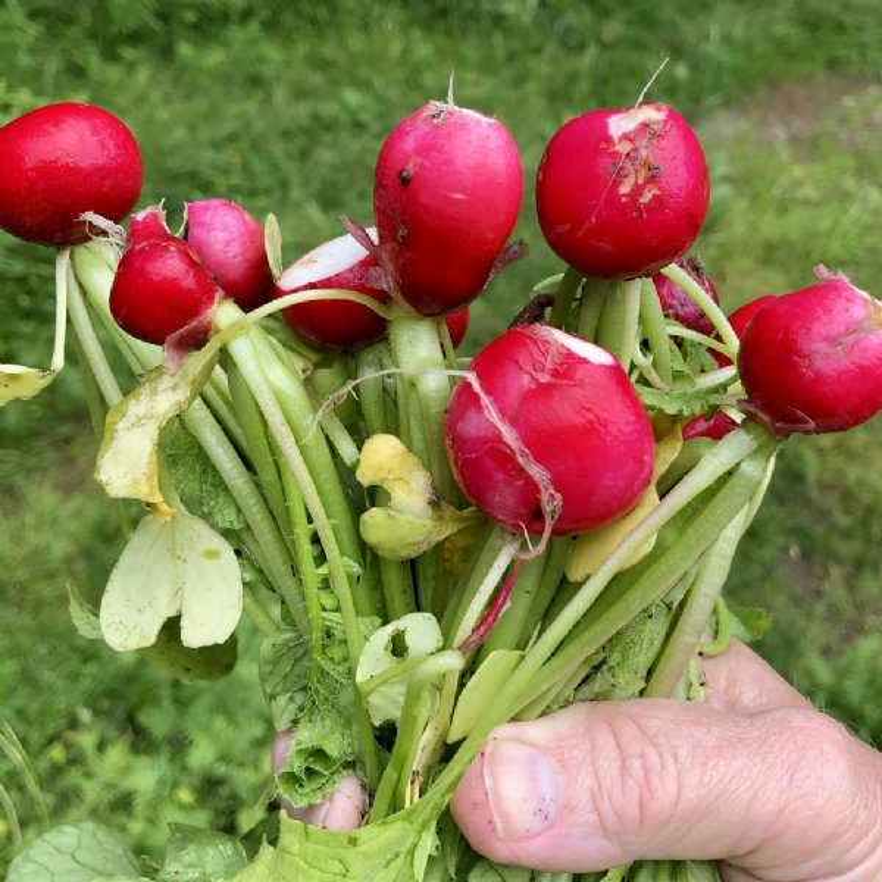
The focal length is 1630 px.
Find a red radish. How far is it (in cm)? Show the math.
Location: (444, 205)
Endpoints: (429, 315), (457, 108)
Span in pixels = √((457 − 429)² + (315 − 108)²) = 209 px
True span ≈ 3.5 cm
Distance from the camera = focal length × true span / span in pixels = 1630 × 3.5 / 209 = 27.3 cm
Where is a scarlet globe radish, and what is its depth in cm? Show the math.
Location: (549, 432)
Endpoints: (472, 360), (629, 507)
Span in pixels = √((629 − 472)² + (507 − 360)²) = 215 px
True span ≈ 3.6 cm
Distance from the camera = focal length × true span / span in pixels = 1630 × 3.6 / 215 = 27.3 cm
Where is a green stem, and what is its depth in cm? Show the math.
Location: (597, 584)
Endpoints: (432, 790), (753, 431)
Span in pixels = √((753 − 432)² + (790 − 431)²) = 482 px
True span ≈ 8.5 cm
Distance from the camera = focal length × true span / span in pixels = 1630 × 8.5 / 482 = 28.7 cm
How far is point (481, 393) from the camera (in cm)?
27.2
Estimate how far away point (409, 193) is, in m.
0.275
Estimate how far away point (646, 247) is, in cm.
27.3
